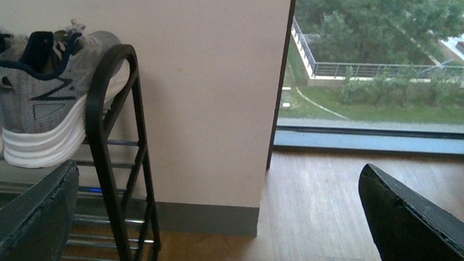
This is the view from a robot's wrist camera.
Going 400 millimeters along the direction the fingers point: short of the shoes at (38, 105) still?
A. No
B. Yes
A
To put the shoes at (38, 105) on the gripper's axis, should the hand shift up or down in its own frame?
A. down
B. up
A
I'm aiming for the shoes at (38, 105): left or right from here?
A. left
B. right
A
